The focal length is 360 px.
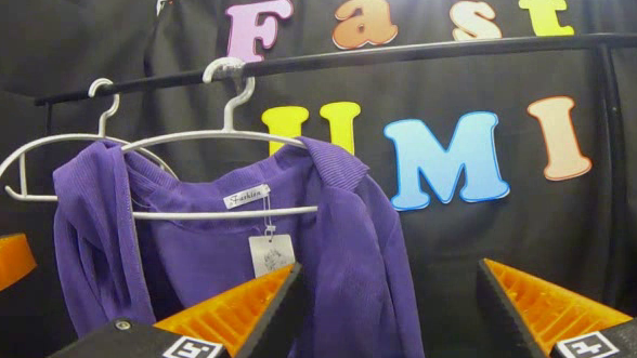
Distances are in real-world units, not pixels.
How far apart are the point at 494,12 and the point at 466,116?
1.475ft

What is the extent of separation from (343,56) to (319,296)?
0.30 metres

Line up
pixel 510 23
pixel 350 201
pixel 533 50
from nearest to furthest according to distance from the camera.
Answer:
1. pixel 533 50
2. pixel 350 201
3. pixel 510 23

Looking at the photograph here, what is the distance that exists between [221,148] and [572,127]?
1.10 metres

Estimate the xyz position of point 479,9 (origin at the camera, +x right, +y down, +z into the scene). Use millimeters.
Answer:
(527, -635, 934)

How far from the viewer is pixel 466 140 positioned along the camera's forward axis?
0.93 m

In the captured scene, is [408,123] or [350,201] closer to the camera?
[350,201]

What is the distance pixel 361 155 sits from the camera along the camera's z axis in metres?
1.01

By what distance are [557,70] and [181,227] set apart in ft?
3.59

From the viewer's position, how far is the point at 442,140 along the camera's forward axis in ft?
3.11

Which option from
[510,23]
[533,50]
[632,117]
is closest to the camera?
[533,50]

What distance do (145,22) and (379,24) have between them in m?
0.97

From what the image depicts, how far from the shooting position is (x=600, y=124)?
0.78 m

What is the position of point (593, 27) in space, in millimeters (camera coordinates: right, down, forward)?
(919, -544, 790)

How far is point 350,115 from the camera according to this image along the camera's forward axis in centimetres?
102.7

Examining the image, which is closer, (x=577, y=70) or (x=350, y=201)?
(x=350, y=201)

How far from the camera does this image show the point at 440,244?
3.054 ft

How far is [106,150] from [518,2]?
1.26 metres

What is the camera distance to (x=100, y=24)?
0.95 metres

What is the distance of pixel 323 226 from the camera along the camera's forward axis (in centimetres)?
38.7

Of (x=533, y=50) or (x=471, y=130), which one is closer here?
(x=533, y=50)

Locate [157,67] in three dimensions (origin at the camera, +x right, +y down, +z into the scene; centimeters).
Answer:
(-63.6, -43.4, 116.8)

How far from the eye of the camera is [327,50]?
105.6cm
